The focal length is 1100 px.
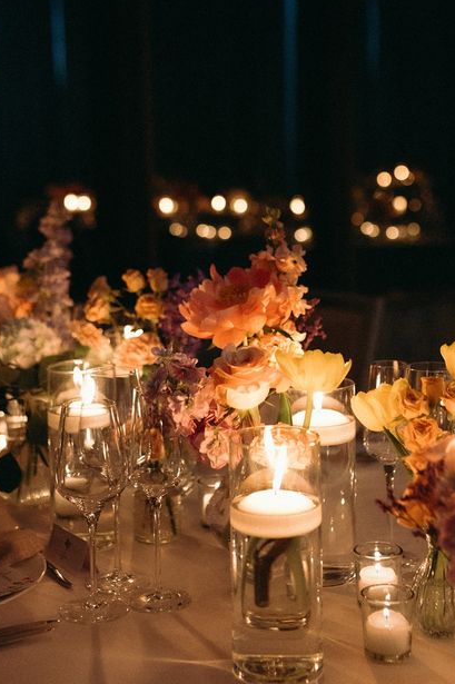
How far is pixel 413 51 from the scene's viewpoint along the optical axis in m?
7.27

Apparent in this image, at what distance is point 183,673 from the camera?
114cm

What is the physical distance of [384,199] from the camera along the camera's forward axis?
5.97 metres

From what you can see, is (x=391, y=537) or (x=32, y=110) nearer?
(x=391, y=537)

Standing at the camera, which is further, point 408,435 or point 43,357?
point 43,357

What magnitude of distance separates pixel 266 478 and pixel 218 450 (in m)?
0.19

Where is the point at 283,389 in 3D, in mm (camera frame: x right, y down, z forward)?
(66, 57, 1314)

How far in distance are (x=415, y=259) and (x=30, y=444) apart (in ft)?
12.2

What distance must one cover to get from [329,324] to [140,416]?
4.40ft

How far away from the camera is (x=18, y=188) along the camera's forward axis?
9.61 m

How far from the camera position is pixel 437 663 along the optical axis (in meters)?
1.15

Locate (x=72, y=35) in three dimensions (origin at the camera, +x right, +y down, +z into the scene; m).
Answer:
(-1.25, -2.48, 8.75)

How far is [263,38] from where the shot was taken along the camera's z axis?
300 inches

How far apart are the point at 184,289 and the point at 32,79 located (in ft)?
26.8

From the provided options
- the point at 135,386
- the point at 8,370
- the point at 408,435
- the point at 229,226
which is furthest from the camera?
the point at 229,226

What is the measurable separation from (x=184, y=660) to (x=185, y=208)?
19.2 feet

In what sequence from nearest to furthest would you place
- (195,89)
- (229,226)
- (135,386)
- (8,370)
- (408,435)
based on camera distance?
(408,435), (135,386), (8,370), (229,226), (195,89)

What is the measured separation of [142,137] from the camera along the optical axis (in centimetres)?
403

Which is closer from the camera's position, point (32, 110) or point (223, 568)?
point (223, 568)

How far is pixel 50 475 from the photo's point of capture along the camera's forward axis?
1.68 m

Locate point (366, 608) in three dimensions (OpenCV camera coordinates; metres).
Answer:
(0.15, 0.28, 1.17)

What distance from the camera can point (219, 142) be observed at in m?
8.02

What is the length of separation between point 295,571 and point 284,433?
5.5 inches
